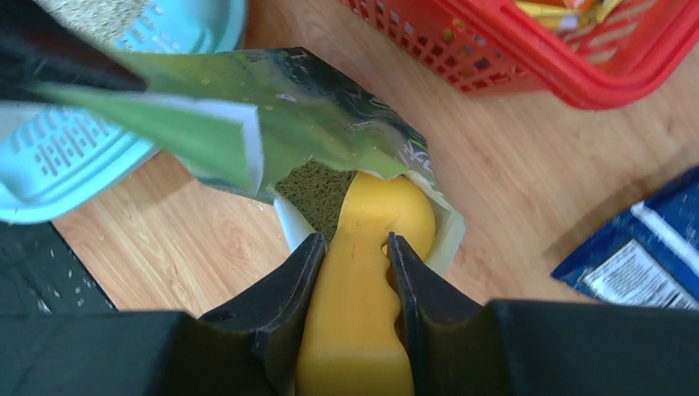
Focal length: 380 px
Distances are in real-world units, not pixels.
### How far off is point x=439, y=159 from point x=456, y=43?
Point x=439, y=159 lies at a distance from point x=456, y=43 of about 16.5 centimetres.

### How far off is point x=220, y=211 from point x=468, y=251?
Point x=220, y=211 lies at a distance from point x=468, y=251 of about 27.9 centimetres.

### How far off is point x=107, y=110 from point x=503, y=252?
Point x=107, y=110 lies at a distance from point x=503, y=252 of about 39.1 centimetres.

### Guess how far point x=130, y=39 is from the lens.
From where the picture was taken, point x=130, y=39 is about 31.6 centimetres away.

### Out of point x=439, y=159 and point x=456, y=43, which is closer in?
Looking at point x=439, y=159 and point x=456, y=43, the camera sits closer to point x=456, y=43.

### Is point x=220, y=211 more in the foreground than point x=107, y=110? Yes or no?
No

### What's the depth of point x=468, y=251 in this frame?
The range from the camera to point x=468, y=251 is 41.3 centimetres.

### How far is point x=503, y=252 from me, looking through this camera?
The estimated depth of point x=503, y=252 from the camera is 41.0 centimetres.

